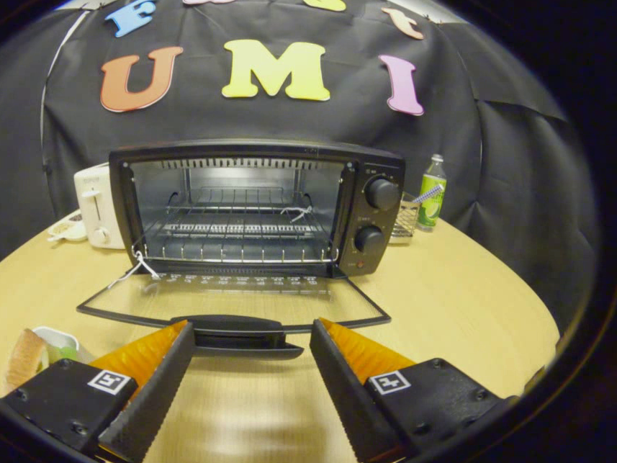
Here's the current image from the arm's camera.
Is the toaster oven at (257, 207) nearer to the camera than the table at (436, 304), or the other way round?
The table sits closer.
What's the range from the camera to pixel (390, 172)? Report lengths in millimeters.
Somewhere near 234 mm.
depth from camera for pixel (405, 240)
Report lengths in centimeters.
It's about 42.5 cm away.
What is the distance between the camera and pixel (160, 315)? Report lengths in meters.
The depth is 0.195 m.
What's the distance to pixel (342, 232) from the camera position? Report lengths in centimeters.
I'd say 26.4 cm.
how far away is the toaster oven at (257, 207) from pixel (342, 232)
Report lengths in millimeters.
Roughly 211 mm in a straight line.
